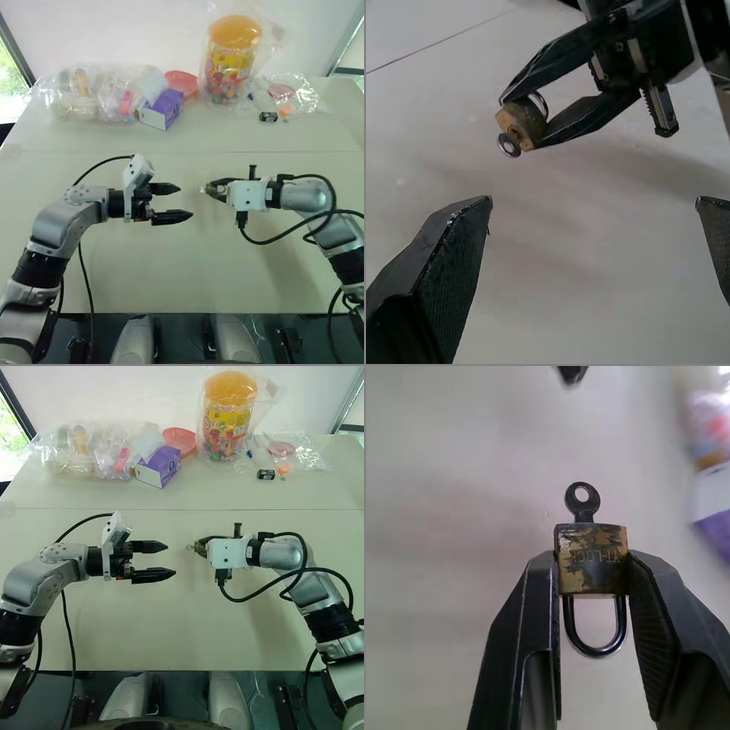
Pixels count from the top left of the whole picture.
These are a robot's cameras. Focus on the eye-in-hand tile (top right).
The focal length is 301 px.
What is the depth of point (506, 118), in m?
0.144
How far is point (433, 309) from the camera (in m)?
0.062
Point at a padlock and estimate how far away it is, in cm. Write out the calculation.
Position in the image: (517, 125)
Endpoints: (514, 100), (530, 149)
Size in the image = sqrt((530 - 514)**2 + (149 - 100)**2) = 52 px
True size ~ 2.5 cm
Depth = focal length * true size / size in the image = 301 * 2.5 / 52 = 14.5 cm
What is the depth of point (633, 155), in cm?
29.7
